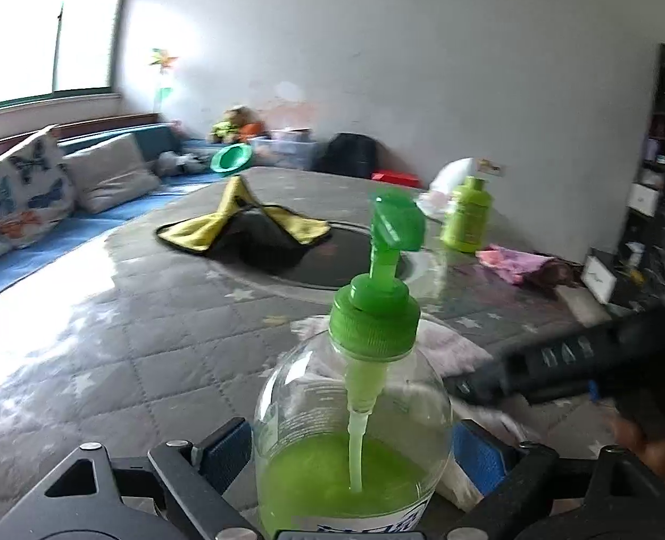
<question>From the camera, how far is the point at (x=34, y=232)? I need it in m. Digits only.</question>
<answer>1.370</answer>
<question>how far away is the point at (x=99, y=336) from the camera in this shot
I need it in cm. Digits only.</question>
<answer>30.2</answer>
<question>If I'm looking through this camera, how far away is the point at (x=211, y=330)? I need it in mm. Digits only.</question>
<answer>334</answer>
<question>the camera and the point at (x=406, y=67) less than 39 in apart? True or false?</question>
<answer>false</answer>
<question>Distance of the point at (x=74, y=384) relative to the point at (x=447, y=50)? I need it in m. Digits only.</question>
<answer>2.678</answer>
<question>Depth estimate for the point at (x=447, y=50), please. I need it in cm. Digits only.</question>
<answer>223.2</answer>
